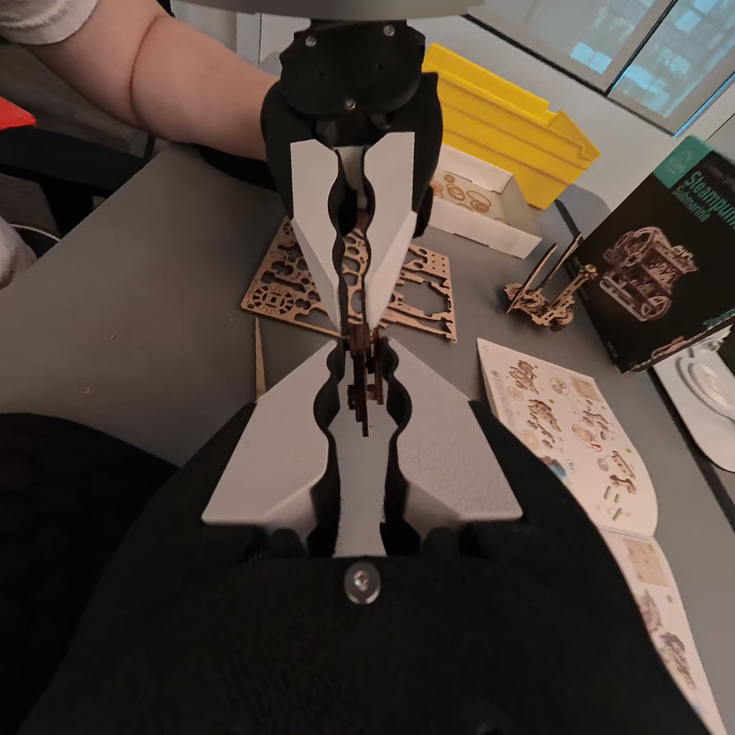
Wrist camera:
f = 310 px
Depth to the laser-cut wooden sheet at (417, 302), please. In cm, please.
Around 30.5 centimetres.
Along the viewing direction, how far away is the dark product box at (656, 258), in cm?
Around 33.4 centimetres.
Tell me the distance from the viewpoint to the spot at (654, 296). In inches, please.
Around 13.0 inches.
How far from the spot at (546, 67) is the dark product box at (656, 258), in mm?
Around 2859 millimetres.
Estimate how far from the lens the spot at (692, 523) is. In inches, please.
Around 10.3 inches.
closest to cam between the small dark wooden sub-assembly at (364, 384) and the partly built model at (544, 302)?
The small dark wooden sub-assembly.
